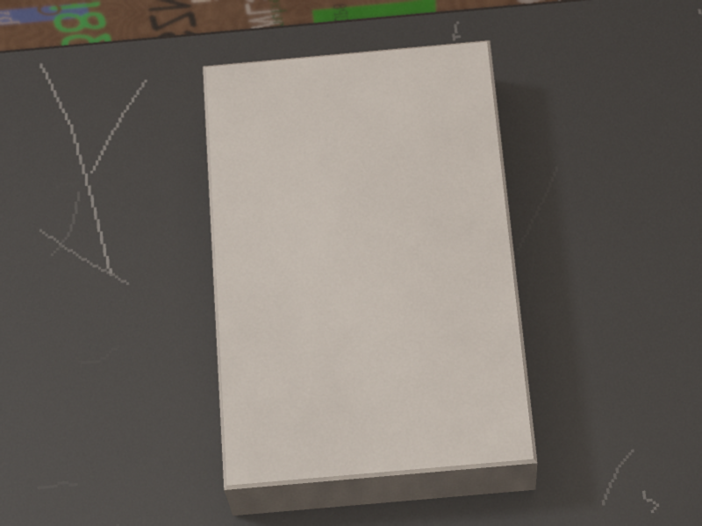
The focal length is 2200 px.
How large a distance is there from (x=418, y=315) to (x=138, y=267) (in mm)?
79

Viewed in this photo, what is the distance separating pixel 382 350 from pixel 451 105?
0.068m

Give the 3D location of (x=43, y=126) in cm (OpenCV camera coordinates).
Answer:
(-8.1, -3.6, 58.1)

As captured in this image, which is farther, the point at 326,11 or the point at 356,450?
the point at 326,11

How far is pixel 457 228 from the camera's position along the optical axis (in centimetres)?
53.9

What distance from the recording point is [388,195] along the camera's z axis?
1.783 ft

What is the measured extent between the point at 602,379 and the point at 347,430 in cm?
6.8

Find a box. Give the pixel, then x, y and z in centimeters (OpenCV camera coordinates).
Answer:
(364,280), at (0.3, 0.4, 53.4)

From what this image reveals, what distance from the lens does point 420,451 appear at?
1.691ft

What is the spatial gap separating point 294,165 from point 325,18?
0.523 metres

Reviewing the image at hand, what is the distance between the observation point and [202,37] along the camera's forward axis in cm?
59.0

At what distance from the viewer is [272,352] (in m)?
0.528

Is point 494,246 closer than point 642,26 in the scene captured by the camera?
Yes

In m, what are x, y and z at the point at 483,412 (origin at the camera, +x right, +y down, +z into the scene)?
(0.031, 0.035, 0.519)

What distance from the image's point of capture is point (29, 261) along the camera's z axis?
1.854 feet

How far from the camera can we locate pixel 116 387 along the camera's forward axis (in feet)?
1.802

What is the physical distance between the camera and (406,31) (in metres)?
0.587

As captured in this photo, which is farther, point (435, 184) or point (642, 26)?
point (642, 26)
